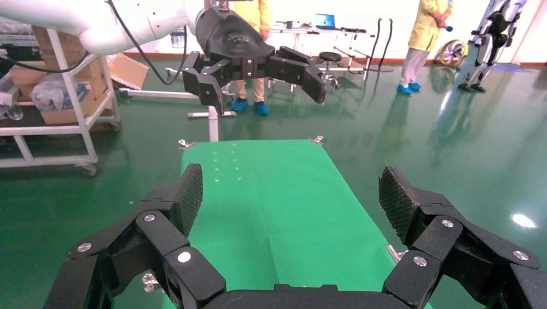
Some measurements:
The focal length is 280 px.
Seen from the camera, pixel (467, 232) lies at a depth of ten centimetres.
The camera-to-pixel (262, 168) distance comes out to one hundred nineteen centimetres.
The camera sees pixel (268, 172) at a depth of one hundred sixteen centimetres.
